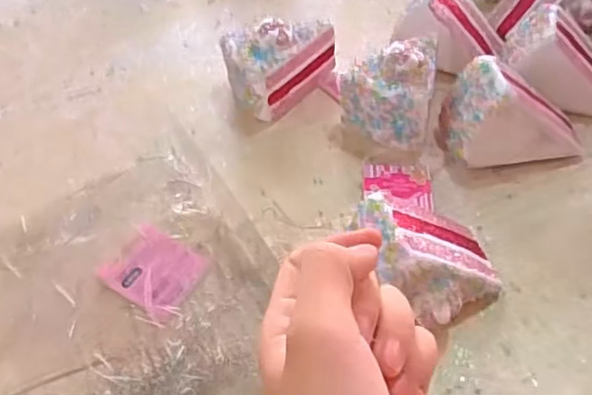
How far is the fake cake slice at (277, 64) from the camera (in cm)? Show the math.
Edges: (222, 54), (335, 54)
Actual size ≈ 8.7 cm
Apparent size = 335 - 222 = 113 px
Focal length ≈ 610 px
Distance from the camera = focal length * actual size / apparent size = 610 * 8.7 / 113 = 47.0 cm
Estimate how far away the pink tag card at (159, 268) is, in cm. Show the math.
Edges: (104, 264), (174, 315)
Actual size ≈ 5.3 cm
Apparent size = sqrt((174 - 104)^2 + (315 - 264)^2) = 87 px
Distance from the camera = focal length * actual size / apparent size = 610 * 5.3 / 87 = 37.2 cm
